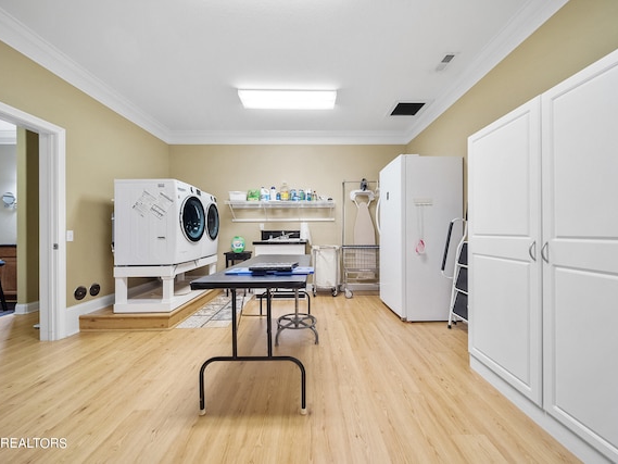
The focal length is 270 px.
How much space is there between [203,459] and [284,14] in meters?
2.97

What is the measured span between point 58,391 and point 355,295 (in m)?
3.63

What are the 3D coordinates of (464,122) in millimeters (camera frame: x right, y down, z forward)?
(1802, -1269, 3066)

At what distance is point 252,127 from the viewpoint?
4.64 m

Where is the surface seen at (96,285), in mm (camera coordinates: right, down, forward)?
(-2525, 633, 3273)

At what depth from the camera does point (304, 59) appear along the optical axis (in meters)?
2.77

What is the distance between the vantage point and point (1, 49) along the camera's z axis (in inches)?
90.6

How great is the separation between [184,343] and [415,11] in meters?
3.51

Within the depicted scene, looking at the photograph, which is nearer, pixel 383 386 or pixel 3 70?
pixel 383 386

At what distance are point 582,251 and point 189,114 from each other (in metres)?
4.66

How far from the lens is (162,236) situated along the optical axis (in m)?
3.08

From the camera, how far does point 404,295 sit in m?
3.10

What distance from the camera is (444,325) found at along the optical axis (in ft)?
9.78

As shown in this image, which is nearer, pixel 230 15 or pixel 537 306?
pixel 537 306

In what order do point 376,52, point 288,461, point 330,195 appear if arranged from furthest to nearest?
point 330,195, point 376,52, point 288,461

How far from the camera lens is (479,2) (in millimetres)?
2021

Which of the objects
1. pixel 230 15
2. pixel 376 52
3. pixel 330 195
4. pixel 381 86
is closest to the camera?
pixel 230 15

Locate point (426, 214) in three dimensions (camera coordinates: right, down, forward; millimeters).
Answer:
(1359, -200, 3073)

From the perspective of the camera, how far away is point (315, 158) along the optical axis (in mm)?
4893

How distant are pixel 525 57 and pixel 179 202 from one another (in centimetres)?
362

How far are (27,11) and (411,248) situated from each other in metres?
4.03

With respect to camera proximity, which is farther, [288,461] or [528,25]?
[528,25]

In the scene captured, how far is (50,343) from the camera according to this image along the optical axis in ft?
8.71
